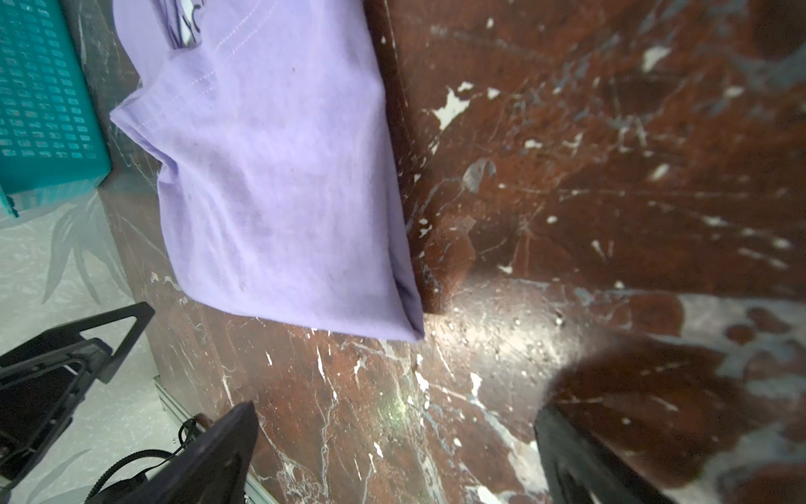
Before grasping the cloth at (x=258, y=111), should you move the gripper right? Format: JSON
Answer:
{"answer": false}
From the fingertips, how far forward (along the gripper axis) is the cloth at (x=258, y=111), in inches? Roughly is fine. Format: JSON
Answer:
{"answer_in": 4}
